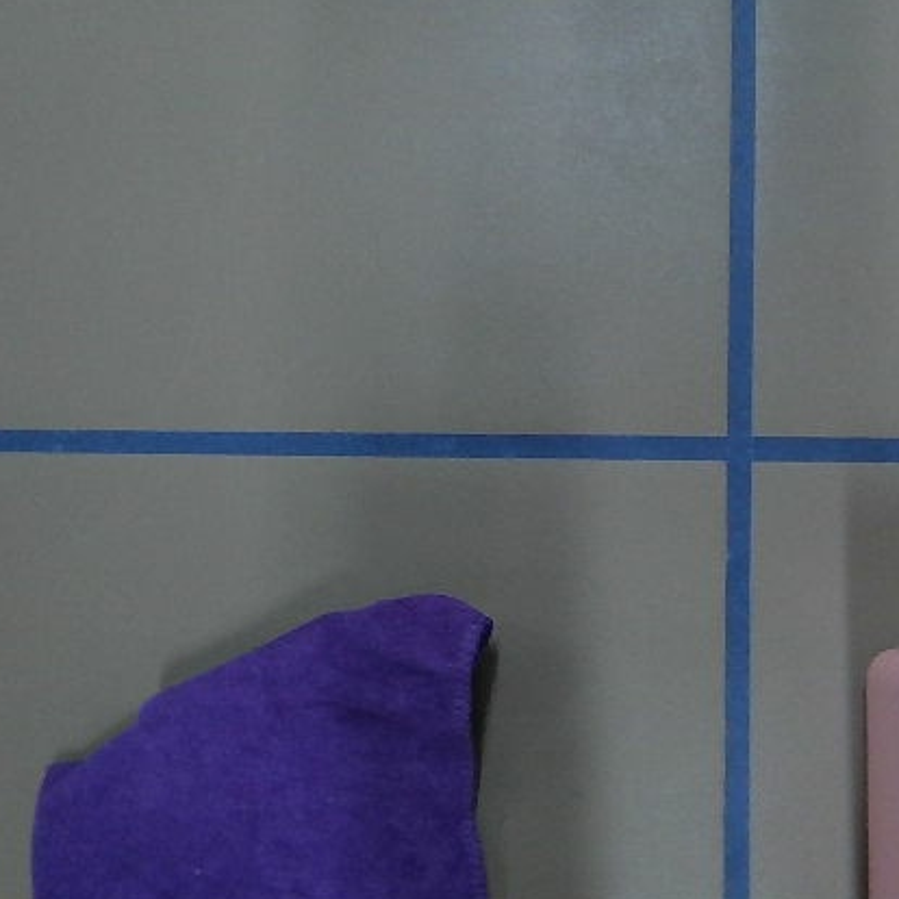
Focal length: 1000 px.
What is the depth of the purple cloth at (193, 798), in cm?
41.5
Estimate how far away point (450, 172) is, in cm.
42.7
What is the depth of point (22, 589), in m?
0.43
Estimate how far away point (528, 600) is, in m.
0.41
